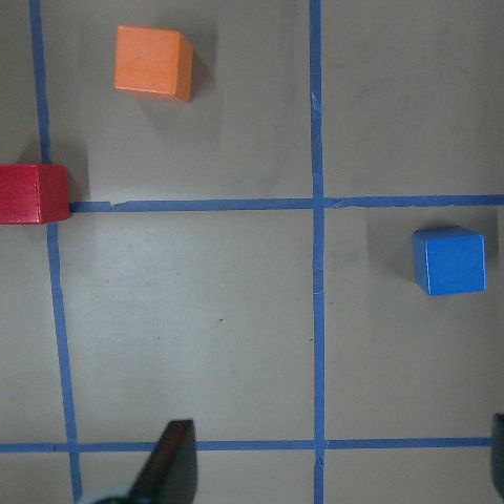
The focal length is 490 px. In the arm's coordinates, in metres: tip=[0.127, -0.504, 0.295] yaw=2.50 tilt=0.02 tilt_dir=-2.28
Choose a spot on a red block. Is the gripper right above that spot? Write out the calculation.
Red block: pixel (19, 193)
Where the gripper would land: (318, 283)
Error right in the picture ≈ -0.241 m
Error up in the picture ≈ 0.087 m
Picture right, in the arm's axes = (cos(yaw), sin(yaw)) = (cos(2.50), sin(2.50)) = (-0.801, 0.598)
Picture up, in the arm's axes = (-sin(yaw), cos(yaw)) = (-0.598, -0.801)
Move = error right × picture right + error up × picture up = -0.241 × (-0.801, 0.598) + 0.087 × (-0.598, -0.801) = (0.141, -0.214) m
Target = tip + move = (0.127, -0.504) + (0.141, -0.214) = (0.268, -0.718) m
Distance to move = √(0.141² + (-0.214)²) = 0.256 m
Lined up (within 0.02 m)? 0.256 ≥ 0.02, so no
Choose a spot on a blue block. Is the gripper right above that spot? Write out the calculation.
Blue block: pixel (450, 267)
Where the gripper would land: (318, 283)
Error right in the picture ≈ 0.109 m
Error up in the picture ≈ 0.019 m
Picture right, in the arm's axes = (cos(yaw), sin(yaw)) = (cos(2.50), sin(2.50)) = (-0.801, 0.598)
Picture up, in the arm's axes = (-sin(yaw), cos(yaw)) = (-0.598, -0.801)
Move = error right × picture right + error up × picture up = 0.109 × (-0.801, 0.598) + 0.019 × (-0.598, -0.801) = (-0.099, 0.050) m
Target = tip + move = (0.127, -0.504) + (-0.099, 0.050) = (0.028, -0.454) m
Distance to move = √((-0.099)² + 0.050²) = 0.111 m
Lined up (within 0.02 m)? 0.111 ≥ 0.02, so no
